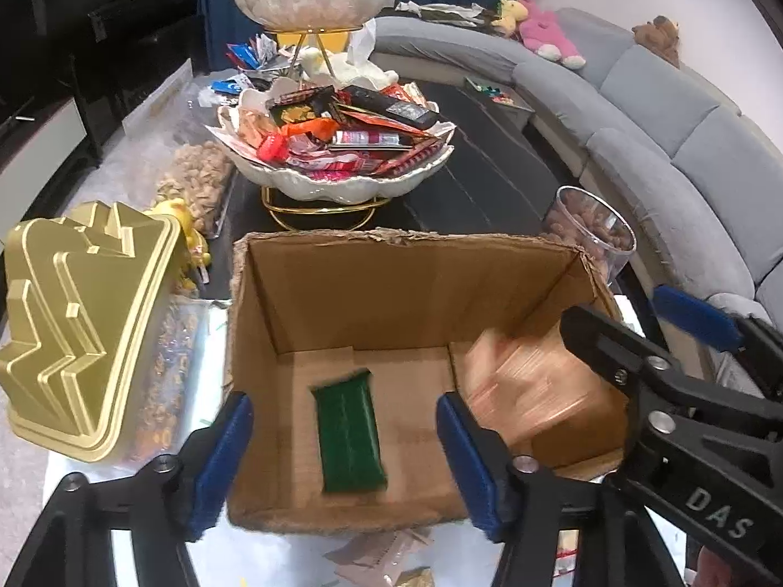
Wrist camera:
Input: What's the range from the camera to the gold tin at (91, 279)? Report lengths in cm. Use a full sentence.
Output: The z-distance from the camera to the gold tin at (91, 279) is 17.4 cm.
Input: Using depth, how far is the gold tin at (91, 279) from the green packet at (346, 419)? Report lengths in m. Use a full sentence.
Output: A string stretched from the gold tin at (91, 279) to the green packet at (346, 419) would measure 0.209 m.
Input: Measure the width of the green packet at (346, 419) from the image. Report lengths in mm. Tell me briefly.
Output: The green packet at (346, 419) is approximately 46 mm in width.
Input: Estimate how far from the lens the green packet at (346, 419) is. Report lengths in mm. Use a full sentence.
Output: In camera coordinates, the green packet at (346, 419) has a depth of 252 mm.
